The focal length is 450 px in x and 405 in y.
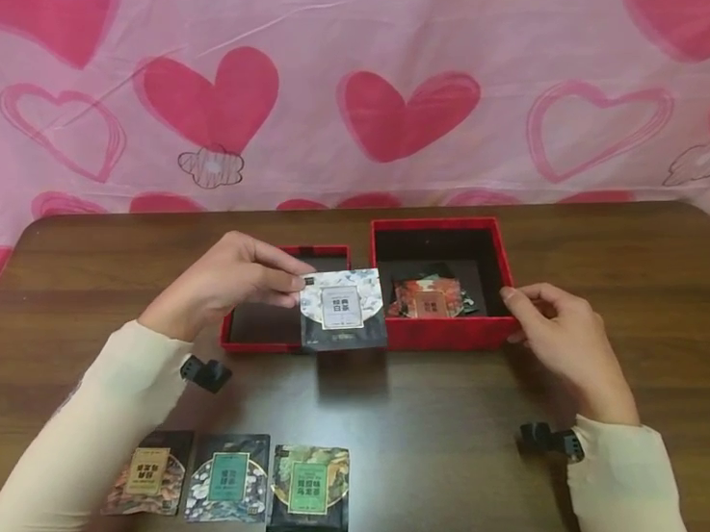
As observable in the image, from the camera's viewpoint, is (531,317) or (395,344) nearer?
(531,317)

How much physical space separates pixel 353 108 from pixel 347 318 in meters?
0.264

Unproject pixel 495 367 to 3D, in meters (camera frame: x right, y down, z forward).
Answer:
(0.161, 0.130, 0.531)

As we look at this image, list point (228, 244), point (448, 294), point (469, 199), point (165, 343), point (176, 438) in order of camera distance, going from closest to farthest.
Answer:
point (165, 343), point (228, 244), point (176, 438), point (448, 294), point (469, 199)

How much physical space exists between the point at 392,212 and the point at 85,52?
445 millimetres

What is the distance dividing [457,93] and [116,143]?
1.370 ft

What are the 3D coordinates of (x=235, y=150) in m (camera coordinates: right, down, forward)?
(-0.153, -0.164, 0.561)

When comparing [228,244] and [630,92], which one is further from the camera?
[630,92]

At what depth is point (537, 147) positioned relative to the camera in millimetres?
574

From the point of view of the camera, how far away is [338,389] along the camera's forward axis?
0.511 m

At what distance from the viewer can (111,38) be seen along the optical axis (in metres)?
0.425

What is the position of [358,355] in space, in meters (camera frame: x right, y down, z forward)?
(0.004, 0.119, 0.535)

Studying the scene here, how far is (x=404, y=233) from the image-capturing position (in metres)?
0.573

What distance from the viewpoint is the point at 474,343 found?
0.510 m

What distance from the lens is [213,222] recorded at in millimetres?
687

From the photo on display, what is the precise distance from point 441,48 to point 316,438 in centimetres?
46.1

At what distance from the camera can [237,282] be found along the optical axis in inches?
14.86

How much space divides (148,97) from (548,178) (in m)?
0.515

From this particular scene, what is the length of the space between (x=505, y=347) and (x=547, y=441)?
13.0cm

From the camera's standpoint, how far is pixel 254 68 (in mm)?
463

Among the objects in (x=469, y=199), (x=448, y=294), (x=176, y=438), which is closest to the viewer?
(x=176, y=438)

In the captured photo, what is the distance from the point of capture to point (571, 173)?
0.613 m

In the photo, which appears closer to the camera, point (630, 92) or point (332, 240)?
point (630, 92)
